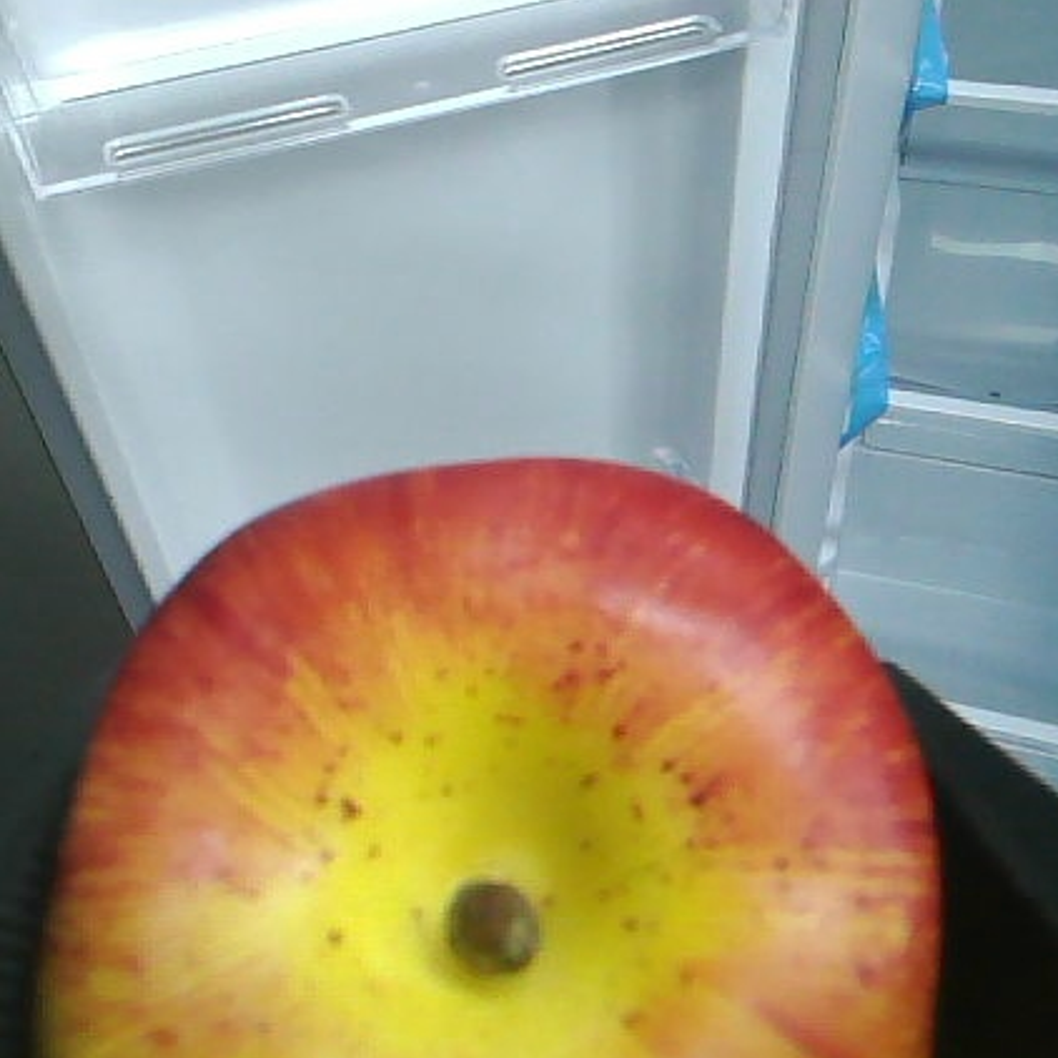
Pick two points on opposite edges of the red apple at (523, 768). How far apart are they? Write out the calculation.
Physical size ≈ 6.0 cm
Endpoints: (83, 768), (923, 768)
Apparent size = 923 − 83 = 840 px
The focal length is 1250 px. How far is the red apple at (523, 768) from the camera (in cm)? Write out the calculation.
Distance = focal length × physical size / apparent size = 1250 × 6.0 / 840 = 8.9 cm
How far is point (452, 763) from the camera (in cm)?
9.1
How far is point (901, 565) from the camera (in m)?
1.325
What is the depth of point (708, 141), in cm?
52.3
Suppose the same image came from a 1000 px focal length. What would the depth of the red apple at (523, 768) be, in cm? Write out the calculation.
Distance = focal length × physical size / apparent size = 1000 × 6.0 / 840 = 7.1 cm
